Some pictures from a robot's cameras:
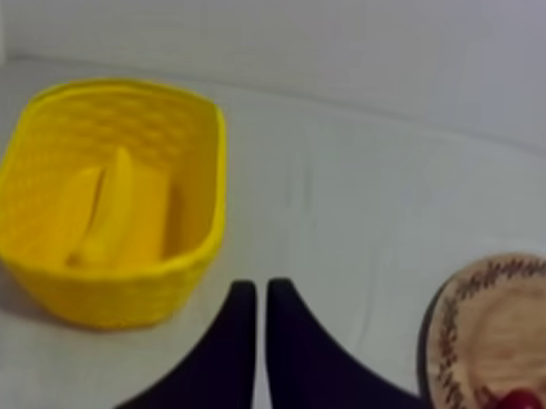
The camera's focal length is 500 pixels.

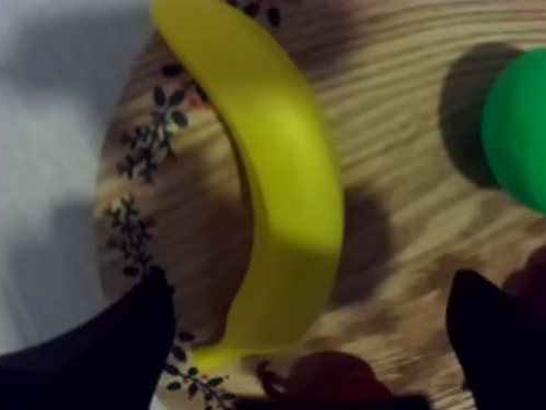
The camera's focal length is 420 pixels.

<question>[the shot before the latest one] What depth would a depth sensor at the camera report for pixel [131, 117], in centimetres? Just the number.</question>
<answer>50.2</answer>
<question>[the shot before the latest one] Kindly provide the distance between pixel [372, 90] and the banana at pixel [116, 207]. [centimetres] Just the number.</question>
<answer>39.4</answer>
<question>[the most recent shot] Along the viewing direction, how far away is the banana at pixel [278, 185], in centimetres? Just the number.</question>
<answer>13.5</answer>
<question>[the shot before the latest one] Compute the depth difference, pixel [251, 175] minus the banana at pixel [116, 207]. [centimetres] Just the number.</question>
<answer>8.7</answer>
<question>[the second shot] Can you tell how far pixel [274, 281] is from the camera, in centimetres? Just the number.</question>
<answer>15.2</answer>
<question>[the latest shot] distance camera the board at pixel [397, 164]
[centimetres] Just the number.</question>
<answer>17.8</answer>
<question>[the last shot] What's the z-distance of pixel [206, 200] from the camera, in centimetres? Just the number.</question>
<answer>17.1</answer>
